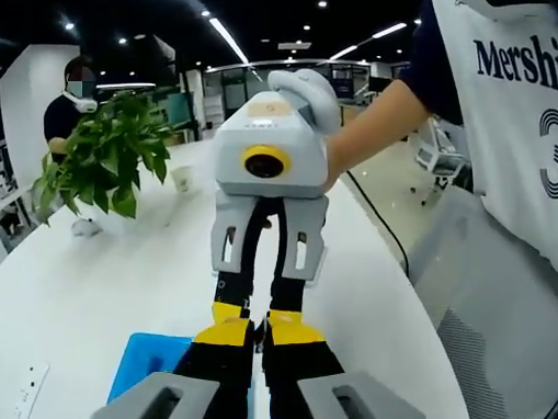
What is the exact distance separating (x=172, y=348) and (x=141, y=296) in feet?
0.504

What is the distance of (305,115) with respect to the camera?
139 mm

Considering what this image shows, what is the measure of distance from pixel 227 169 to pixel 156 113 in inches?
18.18

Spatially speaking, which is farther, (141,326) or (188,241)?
(188,241)

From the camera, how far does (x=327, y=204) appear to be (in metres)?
0.173

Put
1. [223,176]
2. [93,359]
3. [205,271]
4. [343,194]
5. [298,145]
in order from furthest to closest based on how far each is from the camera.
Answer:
[343,194] → [205,271] → [93,359] → [223,176] → [298,145]

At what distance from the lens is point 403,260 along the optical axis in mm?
364

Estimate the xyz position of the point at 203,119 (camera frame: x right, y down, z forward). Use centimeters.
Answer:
(-190.9, -236.2, 542.7)

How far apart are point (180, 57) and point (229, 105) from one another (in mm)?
4034

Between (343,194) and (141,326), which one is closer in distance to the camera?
(141,326)

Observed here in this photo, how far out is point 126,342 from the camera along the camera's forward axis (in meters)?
0.235

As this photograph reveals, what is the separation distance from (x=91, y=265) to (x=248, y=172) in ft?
1.589

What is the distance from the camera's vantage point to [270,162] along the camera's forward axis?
0.132 meters

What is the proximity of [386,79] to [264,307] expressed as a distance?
488.5 centimetres

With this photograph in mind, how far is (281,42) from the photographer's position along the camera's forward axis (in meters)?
4.474

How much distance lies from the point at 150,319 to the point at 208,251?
0.180 meters

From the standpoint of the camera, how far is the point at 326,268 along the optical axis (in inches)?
14.68

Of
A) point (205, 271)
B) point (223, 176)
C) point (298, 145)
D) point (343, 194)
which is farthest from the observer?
point (343, 194)

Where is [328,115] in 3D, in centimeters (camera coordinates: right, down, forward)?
(3.3, -6.0, 13.9)

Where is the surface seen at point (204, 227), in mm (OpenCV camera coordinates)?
(-170, 41, 508)

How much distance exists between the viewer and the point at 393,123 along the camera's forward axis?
248mm

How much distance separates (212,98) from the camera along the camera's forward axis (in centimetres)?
518.3

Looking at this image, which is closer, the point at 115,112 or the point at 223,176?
the point at 223,176
